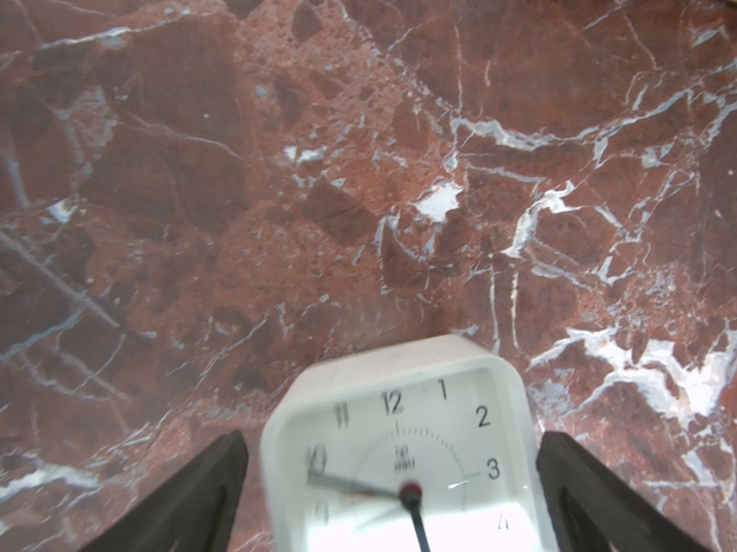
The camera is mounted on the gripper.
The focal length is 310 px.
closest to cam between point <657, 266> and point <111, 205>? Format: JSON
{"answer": "point <657, 266>"}

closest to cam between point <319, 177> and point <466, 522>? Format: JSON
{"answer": "point <466, 522>"}

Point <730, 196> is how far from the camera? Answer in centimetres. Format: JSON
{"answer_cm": 12.6}

